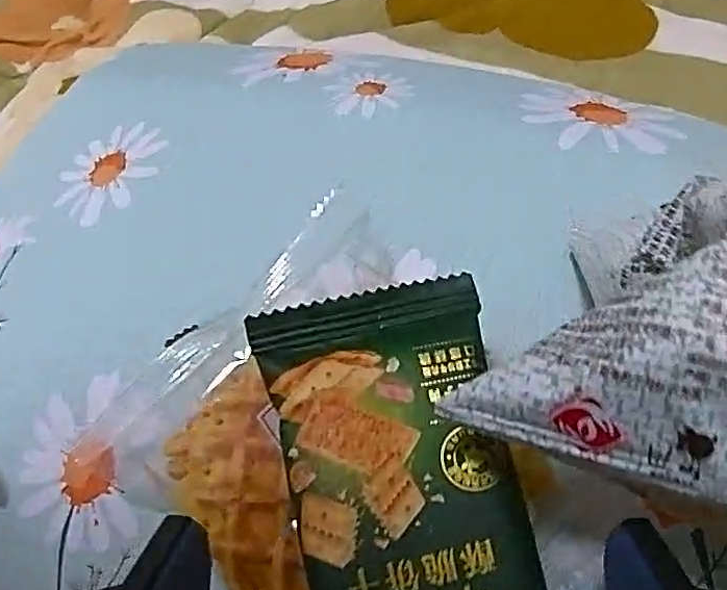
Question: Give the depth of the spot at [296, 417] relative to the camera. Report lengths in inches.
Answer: 5.2 in

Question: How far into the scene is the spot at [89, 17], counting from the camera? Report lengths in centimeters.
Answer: 69.6 cm

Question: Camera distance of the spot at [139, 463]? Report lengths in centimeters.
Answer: 18.0 cm

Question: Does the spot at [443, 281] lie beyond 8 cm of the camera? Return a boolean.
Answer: true

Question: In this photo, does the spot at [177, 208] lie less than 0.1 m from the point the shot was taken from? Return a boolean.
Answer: false

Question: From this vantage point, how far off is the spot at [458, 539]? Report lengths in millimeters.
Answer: 120 mm

